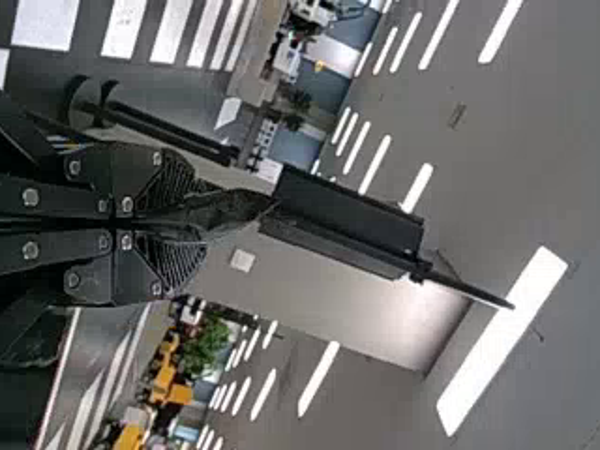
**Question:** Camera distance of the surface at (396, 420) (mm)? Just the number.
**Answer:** 3006

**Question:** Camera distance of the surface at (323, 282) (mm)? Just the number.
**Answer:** 2595

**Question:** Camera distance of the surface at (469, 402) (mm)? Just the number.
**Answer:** 2301

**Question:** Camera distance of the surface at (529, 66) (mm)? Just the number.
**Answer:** 3031

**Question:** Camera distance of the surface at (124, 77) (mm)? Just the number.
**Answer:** 2705

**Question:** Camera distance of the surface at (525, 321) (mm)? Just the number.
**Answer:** 2104

